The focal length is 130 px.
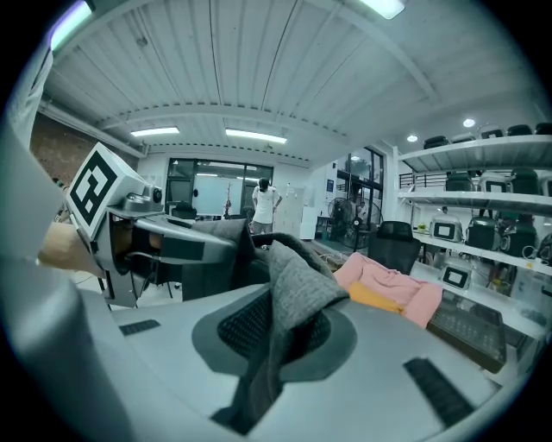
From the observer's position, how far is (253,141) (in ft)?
10.691

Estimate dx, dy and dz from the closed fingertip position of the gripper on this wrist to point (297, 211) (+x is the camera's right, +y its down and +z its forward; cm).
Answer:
(61.0, -29.3, 392.5)

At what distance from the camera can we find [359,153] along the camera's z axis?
17.859 feet

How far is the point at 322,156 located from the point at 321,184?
1.180m

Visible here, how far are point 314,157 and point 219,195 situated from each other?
3382mm

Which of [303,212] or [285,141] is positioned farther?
[303,212]

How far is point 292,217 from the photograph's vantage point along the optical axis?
4011 mm

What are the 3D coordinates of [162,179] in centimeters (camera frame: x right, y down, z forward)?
(-380.2, -129.8, 333.9)

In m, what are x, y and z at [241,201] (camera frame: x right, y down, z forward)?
(-1.239, -0.608, 4.278)

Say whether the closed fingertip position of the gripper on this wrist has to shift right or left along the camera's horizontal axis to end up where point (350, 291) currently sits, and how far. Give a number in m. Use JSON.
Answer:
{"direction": "right", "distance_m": 0.463}

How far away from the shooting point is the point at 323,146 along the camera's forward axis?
3136 mm

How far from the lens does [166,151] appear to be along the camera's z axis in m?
3.208

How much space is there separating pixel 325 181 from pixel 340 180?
1190 millimetres

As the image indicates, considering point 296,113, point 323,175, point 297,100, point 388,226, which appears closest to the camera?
point 388,226

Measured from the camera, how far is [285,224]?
13.069 ft

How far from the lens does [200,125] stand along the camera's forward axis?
238.9cm

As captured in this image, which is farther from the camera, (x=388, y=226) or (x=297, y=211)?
(x=297, y=211)

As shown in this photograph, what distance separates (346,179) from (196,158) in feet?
19.669

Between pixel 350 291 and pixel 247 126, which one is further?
pixel 247 126

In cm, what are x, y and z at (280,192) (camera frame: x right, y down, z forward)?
(6.2, -79.8, 384.7)

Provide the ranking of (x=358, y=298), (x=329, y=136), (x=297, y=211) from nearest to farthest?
(x=358, y=298) < (x=329, y=136) < (x=297, y=211)

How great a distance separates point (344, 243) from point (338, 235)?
2.856 ft

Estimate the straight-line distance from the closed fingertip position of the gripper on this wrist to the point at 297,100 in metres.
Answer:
2.567

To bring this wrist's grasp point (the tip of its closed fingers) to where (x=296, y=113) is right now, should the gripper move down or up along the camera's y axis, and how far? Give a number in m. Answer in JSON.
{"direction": "up", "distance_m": 2.020}

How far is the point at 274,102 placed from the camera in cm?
176.5

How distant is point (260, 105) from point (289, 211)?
283.2cm

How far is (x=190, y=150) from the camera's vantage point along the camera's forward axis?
11.229 ft
